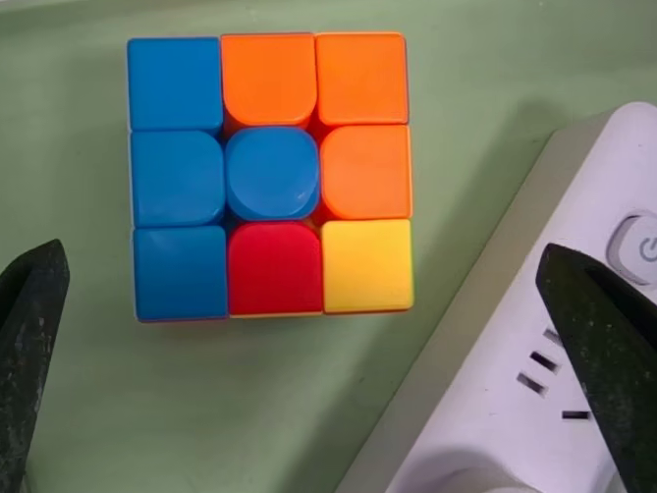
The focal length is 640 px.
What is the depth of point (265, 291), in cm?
12.5
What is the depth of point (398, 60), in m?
0.13
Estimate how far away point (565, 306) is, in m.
0.11
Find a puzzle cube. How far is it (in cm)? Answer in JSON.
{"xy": [270, 176], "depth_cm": 12.5}
